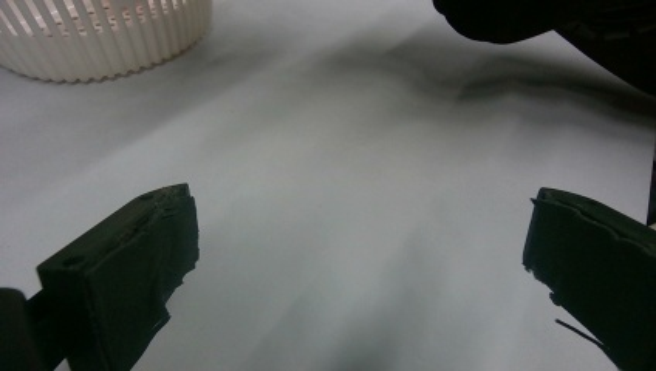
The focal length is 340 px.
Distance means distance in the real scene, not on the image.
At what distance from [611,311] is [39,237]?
0.19 m

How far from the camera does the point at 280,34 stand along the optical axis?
0.875ft

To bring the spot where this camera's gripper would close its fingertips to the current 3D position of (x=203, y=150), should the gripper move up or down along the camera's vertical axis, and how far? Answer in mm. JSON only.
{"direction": "up", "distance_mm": 27}

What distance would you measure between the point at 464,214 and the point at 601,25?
160 millimetres

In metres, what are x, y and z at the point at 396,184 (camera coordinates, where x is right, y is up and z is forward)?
(0.038, 0.001, 0.186)

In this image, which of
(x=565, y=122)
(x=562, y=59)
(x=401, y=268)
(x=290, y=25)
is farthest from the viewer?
(x=562, y=59)

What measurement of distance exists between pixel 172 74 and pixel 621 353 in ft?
0.81

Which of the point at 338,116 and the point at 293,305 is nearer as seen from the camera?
the point at 293,305

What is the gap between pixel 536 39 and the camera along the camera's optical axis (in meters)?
0.32

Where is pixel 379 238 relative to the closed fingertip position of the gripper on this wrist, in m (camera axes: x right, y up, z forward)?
(0.016, -0.018, 0.050)

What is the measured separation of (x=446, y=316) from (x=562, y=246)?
0.09 m

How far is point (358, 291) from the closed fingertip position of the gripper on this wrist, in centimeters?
5.0

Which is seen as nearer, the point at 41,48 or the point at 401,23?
the point at 41,48

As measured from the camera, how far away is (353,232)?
164 millimetres

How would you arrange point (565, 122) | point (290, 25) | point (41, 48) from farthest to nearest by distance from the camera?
point (290, 25) → point (565, 122) → point (41, 48)

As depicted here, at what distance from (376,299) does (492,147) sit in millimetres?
132

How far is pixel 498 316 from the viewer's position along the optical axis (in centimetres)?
14.7

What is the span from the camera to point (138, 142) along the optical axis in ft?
0.59

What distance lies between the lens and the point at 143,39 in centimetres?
20.2

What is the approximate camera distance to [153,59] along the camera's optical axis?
216 mm

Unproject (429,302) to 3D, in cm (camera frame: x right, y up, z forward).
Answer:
(4.4, -5.1, 14.7)

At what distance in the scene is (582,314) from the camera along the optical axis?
0.226 feet

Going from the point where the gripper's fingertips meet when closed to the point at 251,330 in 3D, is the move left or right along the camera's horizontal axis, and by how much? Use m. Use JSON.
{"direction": "left", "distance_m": 0.040}

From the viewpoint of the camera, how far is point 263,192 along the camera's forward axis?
172 millimetres

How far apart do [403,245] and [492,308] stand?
0.156 ft

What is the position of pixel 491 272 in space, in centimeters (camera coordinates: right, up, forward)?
(7.8, -4.2, 16.0)

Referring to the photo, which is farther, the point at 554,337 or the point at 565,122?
the point at 565,122
